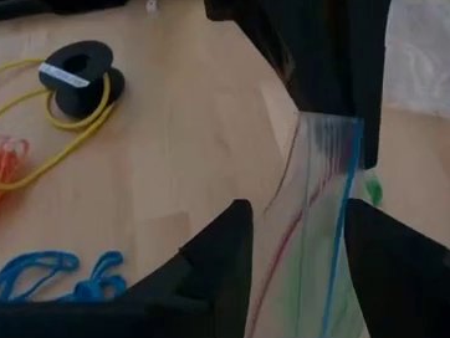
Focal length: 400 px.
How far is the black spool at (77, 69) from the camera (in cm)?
39.4
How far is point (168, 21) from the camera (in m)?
0.458
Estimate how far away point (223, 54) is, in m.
0.425
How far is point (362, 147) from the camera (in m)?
0.117
